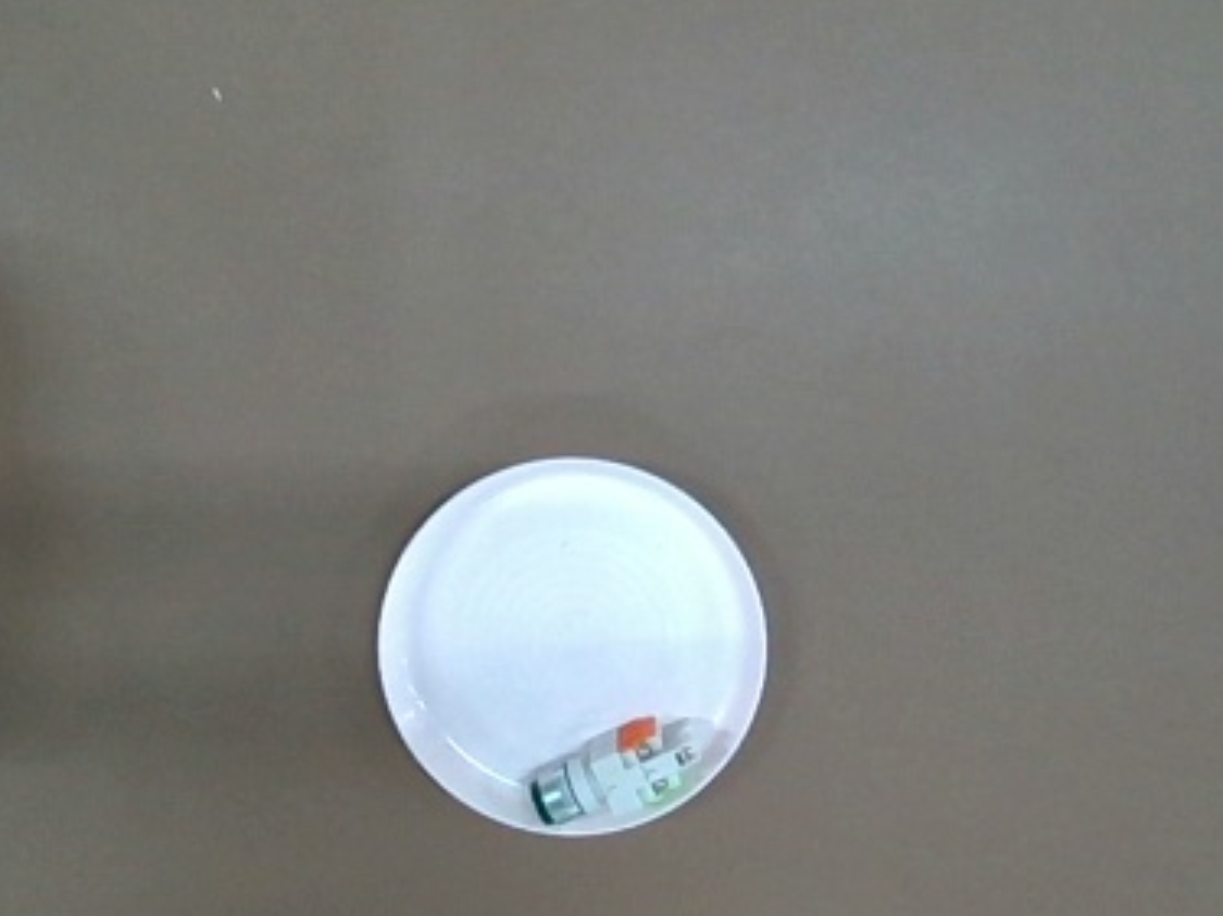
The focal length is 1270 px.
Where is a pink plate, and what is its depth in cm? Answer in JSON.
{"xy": [572, 650], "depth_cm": 61.5}
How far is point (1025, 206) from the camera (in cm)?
59.1
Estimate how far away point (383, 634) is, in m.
0.596
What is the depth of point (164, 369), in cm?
59.2
